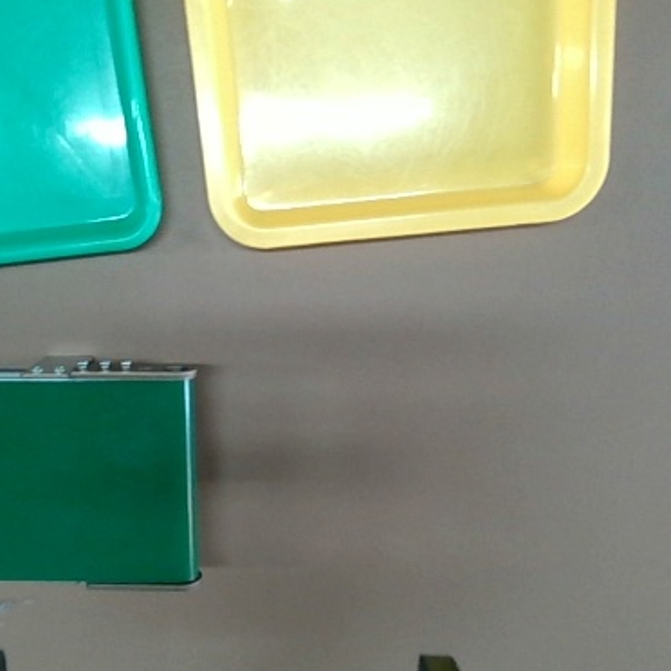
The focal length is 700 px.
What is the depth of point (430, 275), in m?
0.503
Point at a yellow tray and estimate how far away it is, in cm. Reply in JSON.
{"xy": [372, 109], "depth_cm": 47.1}
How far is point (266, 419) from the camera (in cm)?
53.7
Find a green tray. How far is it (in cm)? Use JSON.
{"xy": [51, 473], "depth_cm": 48.0}
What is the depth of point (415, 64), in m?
0.462
